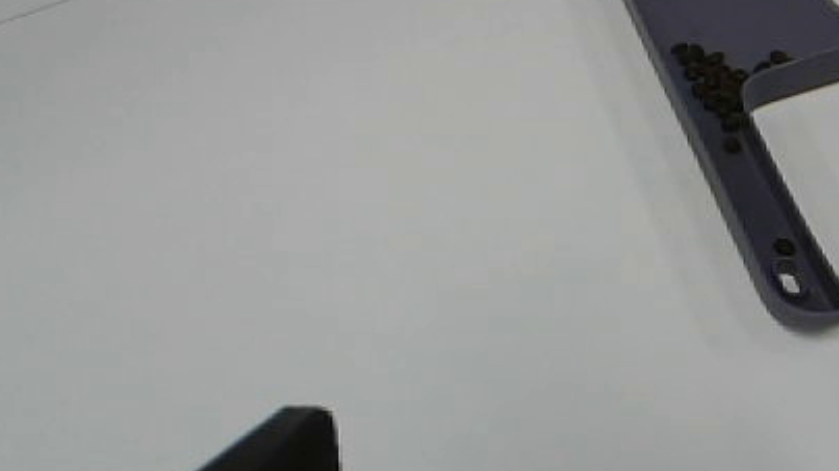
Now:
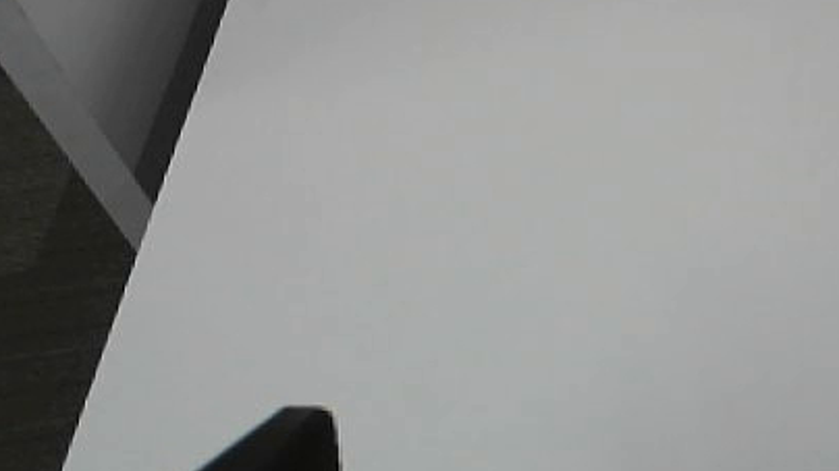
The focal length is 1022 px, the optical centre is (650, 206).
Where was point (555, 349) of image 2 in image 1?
hidden
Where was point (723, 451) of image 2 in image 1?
out of view
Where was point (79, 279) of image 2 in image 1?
out of view
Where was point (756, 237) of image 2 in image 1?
[458, 264]
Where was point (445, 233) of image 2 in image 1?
[118, 357]
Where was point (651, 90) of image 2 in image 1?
[312, 144]
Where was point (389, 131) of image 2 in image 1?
[24, 265]
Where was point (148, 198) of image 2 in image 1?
out of view
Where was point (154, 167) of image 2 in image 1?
out of view
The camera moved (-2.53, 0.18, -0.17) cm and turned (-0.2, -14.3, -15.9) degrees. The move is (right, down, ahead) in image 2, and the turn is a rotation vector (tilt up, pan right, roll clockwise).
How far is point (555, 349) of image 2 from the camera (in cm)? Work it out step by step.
In image 1: hidden, so can't triangulate
Depth by eye ≈ 45.7 cm
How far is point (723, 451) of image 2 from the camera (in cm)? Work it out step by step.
In image 1: out of view, so can't triangulate
Depth by eye ≈ 41.3 cm
